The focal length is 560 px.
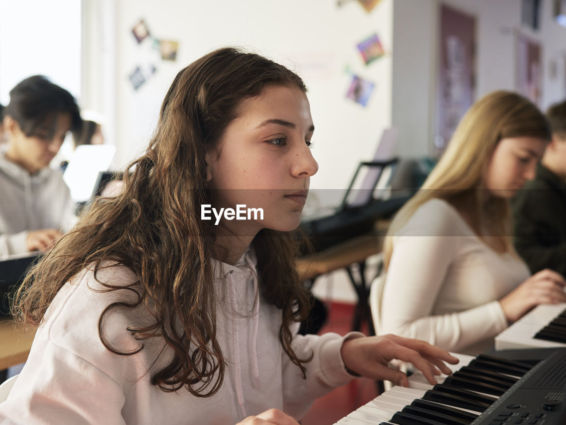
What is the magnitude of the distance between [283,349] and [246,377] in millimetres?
117

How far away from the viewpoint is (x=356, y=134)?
11.4ft

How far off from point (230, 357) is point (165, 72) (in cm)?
370

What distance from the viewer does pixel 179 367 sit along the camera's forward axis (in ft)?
2.31

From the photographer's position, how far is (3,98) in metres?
3.64

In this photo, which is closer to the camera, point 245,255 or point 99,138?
point 245,255

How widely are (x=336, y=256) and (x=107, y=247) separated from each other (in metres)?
1.73

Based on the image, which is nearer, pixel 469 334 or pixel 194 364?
pixel 194 364

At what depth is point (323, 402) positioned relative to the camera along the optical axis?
7.74 ft

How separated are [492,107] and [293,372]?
0.89 meters

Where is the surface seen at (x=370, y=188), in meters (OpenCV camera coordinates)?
(0.41, -0.11, 2.67)

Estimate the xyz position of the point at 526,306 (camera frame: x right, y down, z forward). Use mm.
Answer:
(558, 214, 1289)

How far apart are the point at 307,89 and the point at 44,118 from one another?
1.38 m

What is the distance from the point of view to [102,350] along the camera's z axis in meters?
0.64

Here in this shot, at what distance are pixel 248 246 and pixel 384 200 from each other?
2.12 meters

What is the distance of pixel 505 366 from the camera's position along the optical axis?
0.93 m

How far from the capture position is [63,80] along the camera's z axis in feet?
14.1

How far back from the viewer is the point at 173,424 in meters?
0.72

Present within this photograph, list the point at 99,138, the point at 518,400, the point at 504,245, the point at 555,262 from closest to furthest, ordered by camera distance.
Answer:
the point at 518,400 < the point at 504,245 < the point at 555,262 < the point at 99,138

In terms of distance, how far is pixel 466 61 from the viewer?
4149 millimetres

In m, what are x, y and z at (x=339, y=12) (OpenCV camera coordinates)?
(0.34, -1.22, 3.44)

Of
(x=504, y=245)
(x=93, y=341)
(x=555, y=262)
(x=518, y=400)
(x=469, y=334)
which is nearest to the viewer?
(x=93, y=341)
